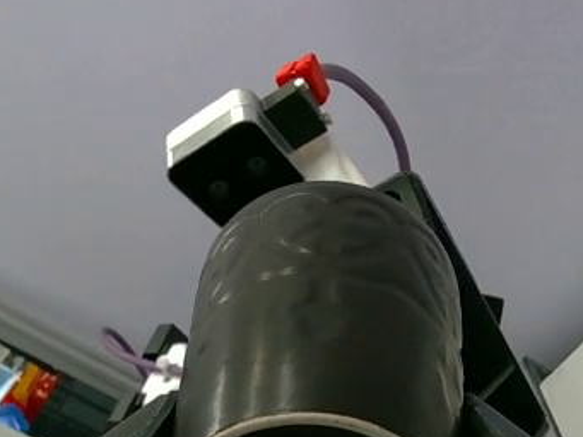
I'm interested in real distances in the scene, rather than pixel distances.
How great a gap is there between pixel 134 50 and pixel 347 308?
618 mm

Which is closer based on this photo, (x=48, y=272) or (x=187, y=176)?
(x=187, y=176)

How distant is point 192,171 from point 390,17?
46.3 cm

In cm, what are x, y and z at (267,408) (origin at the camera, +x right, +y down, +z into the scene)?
(-0.4, 3.0, 10.4)

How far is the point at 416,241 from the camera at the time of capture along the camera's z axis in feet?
0.481

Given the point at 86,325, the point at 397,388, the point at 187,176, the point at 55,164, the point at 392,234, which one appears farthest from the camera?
the point at 86,325

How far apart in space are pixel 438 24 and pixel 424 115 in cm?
8.8

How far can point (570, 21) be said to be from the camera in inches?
26.01

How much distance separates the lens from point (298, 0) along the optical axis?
2.182 ft

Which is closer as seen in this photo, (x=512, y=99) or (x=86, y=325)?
(x=512, y=99)

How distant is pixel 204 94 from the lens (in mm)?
703

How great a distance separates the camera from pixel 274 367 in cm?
11.1

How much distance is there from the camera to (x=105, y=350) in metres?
0.838

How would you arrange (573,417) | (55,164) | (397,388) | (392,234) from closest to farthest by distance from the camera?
1. (397,388)
2. (392,234)
3. (573,417)
4. (55,164)

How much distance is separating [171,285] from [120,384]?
0.155 m

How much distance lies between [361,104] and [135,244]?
298mm

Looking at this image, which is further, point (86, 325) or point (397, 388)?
point (86, 325)

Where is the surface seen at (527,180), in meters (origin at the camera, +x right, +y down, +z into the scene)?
(0.255, -0.041, 0.726)

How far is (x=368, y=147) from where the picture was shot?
72.1 centimetres

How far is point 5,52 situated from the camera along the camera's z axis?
0.699 m

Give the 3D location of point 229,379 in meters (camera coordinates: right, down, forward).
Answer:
(-0.011, 0.028, 0.113)

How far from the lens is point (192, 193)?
0.265m

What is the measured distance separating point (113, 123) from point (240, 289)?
2.043 ft
